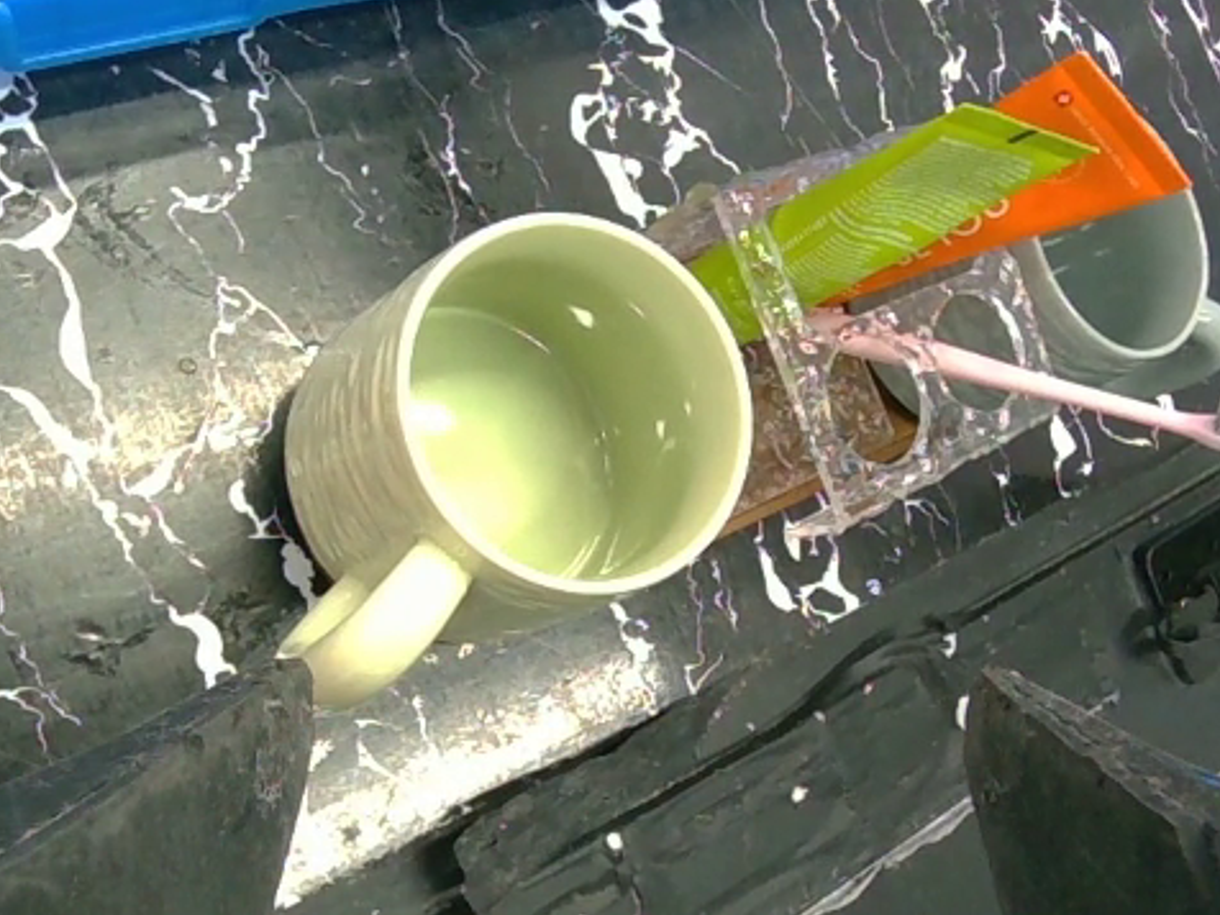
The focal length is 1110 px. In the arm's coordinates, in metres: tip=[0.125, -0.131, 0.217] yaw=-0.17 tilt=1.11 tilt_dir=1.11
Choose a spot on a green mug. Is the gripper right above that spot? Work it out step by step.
Green mug: pixel (524, 416)
Going straight down, the gripper lands at: (391, 701)
Offset right in the image ~ 0.056 m
Offset up in the image ~ 0.087 m
Image right, in the arm's axes = (cos(yaw), sin(yaw)) = (cos(-0.17), sin(-0.17)) = (0.986, -0.169)
Image up, in the arm's axes = (-sin(yaw), cos(yaw)) = (0.169, 0.986)
Move = offset right * image right + offset up * image up = 0.056 * (0.986, -0.169) + 0.087 * (0.169, 0.986) = (0.070, 0.076) m
New position = tip + move = (0.125, -0.131) + (0.070, 0.076) = (0.195, -0.055) m
Distance to move = sqrt(0.070**2 + 0.076**2) = 0.103 m
Lined up (within 0.02 m)? 0.103 >= 0.02, so no
